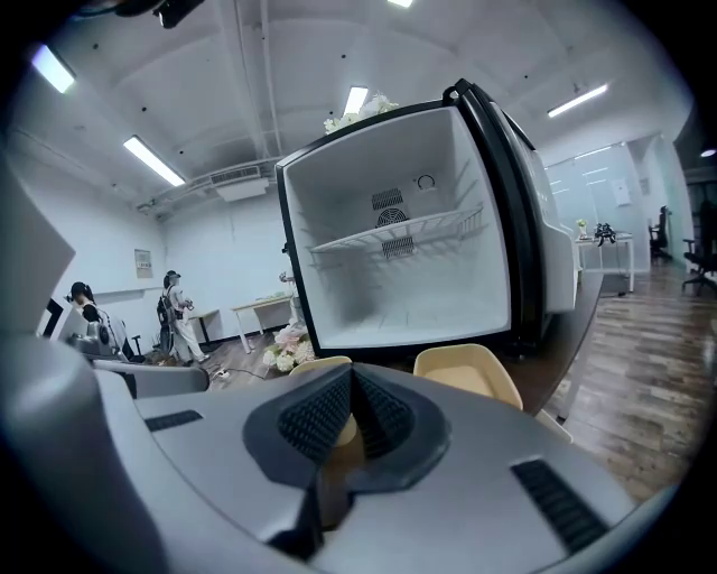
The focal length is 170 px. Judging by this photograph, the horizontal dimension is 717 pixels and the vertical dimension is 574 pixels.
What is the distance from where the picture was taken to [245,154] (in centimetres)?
239.8

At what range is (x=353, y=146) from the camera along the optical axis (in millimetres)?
300

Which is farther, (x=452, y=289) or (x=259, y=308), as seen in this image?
(x=259, y=308)

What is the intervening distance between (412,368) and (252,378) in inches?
82.29

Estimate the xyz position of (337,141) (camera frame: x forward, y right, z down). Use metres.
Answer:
(0.283, -0.037, -0.283)

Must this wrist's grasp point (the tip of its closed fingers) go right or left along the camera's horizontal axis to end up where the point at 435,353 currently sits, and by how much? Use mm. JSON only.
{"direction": "right", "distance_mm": 143}

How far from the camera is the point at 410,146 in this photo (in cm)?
31.6

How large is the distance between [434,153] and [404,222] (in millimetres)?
233

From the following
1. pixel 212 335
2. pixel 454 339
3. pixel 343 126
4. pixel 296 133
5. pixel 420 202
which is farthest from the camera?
pixel 212 335

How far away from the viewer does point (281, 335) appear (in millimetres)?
386

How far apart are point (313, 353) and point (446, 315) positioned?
1.060 ft

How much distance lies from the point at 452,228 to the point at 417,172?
7.47 inches

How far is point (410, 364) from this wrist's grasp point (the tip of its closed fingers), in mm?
246

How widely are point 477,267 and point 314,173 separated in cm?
44.1

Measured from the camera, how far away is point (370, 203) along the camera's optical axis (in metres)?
0.487

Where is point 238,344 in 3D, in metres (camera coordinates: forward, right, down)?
(2.795, -2.302, 1.220)

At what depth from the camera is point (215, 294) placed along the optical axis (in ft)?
9.886

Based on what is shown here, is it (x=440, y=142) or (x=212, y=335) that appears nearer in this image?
(x=440, y=142)

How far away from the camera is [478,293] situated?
13.86 inches

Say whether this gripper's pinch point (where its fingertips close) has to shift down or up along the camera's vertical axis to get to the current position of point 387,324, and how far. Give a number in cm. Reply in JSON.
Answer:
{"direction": "down", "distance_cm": 4.9}

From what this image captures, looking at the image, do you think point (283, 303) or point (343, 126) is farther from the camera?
point (283, 303)

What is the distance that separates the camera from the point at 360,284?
53.3cm

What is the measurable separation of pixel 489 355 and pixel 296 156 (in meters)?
0.527

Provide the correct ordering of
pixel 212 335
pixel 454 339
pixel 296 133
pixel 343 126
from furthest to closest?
pixel 212 335 > pixel 296 133 > pixel 343 126 > pixel 454 339

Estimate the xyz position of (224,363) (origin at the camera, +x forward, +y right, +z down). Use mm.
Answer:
(2039, -1998, 1241)

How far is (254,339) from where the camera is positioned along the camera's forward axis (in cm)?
298.2

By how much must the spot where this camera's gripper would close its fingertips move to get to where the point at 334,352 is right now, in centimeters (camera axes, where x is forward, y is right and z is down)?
(24.6, -4.1, 10.1)
